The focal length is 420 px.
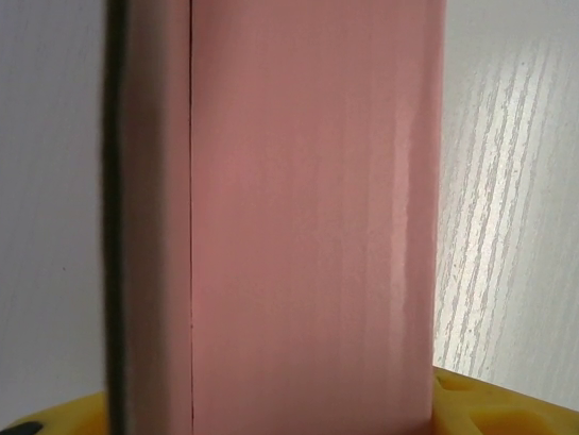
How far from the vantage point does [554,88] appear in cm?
15.9

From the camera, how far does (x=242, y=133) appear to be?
0.065m

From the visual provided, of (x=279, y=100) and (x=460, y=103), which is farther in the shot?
(x=460, y=103)

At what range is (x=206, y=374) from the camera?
0.218ft

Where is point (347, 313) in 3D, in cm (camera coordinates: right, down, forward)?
(0.9, 1.5, 6.6)

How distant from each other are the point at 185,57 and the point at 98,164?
0.113 m

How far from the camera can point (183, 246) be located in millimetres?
64

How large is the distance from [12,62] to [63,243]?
0.227 feet

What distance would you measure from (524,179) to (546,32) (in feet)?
0.186

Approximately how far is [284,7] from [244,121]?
0.060 ft

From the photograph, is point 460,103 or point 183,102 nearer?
point 183,102

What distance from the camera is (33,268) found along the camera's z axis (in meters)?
0.163

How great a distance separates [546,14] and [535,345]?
13.1cm

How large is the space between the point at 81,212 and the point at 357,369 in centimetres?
13.4

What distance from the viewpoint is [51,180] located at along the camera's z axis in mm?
161

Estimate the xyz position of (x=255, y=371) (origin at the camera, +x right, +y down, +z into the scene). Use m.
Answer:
(-0.005, 0.025, 0.067)

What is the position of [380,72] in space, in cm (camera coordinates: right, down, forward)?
(1.4, -2.2, 6.5)

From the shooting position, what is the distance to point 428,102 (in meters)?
0.065

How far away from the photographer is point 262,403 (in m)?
0.067

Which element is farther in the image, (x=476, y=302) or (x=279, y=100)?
(x=476, y=302)

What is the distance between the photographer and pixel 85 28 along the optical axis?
0.158 meters
